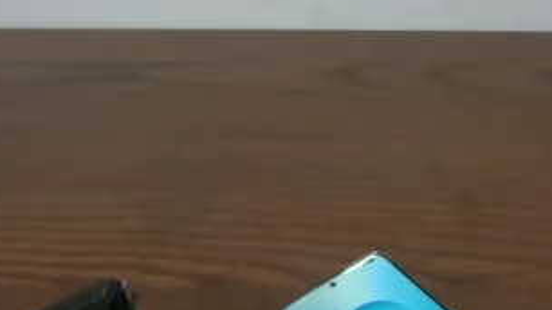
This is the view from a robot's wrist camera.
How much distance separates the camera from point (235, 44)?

23.5 inches.

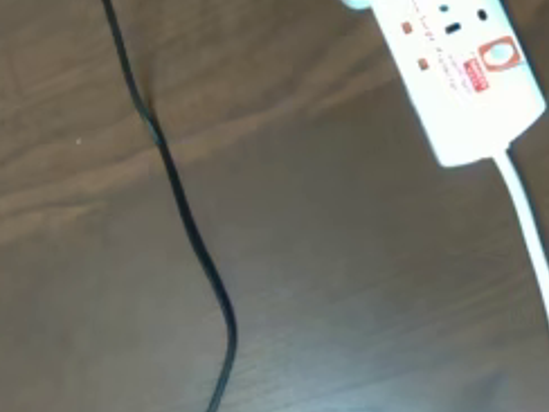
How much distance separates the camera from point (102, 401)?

18.4 inches.

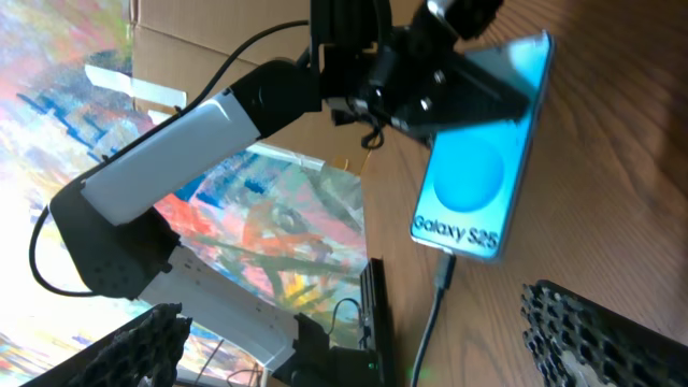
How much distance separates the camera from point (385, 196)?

28.9 inches.

